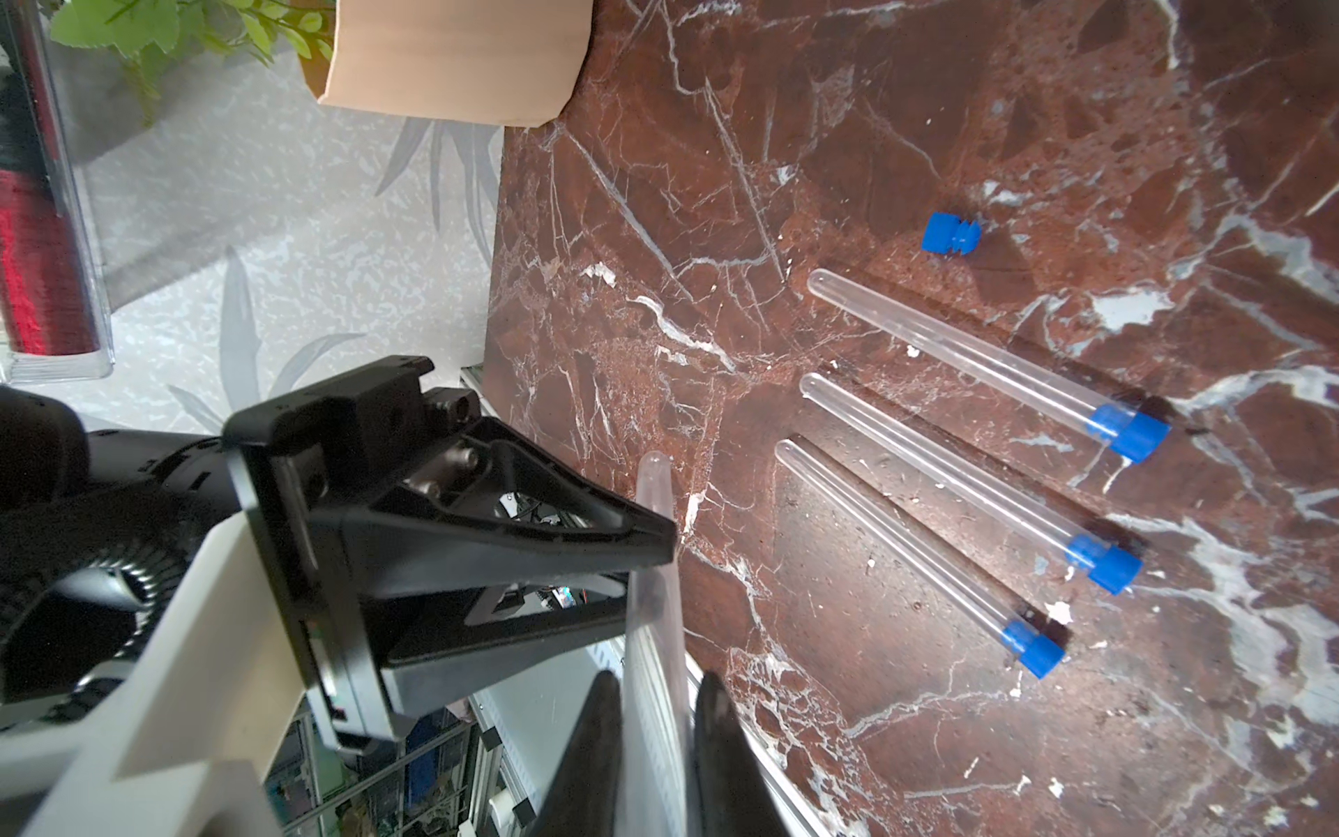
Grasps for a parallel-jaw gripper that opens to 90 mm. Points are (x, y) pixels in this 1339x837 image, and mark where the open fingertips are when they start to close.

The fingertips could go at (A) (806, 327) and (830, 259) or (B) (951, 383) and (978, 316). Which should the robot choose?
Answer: B

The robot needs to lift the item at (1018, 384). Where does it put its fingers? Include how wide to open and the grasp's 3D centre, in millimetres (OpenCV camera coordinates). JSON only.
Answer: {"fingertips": [[929, 383], [974, 305]], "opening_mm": 39, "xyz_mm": [143, -34, 227]}

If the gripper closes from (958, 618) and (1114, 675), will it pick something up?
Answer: Yes

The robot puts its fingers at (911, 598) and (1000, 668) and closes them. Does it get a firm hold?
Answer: No

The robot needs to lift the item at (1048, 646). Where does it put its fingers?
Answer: [[1020, 674], [1038, 599]]

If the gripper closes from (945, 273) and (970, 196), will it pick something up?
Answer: Yes

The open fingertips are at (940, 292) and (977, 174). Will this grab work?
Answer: Yes

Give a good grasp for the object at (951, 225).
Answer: [[941, 280], [971, 188]]

